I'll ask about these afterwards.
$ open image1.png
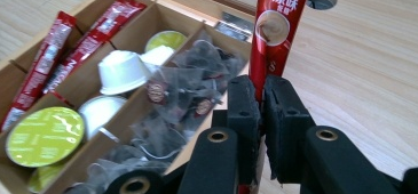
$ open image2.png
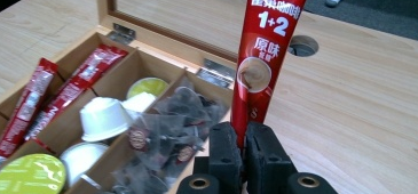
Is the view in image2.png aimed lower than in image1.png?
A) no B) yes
A)
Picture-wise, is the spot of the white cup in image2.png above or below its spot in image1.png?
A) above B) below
B)
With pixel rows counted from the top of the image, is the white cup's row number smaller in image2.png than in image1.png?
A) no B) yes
A)
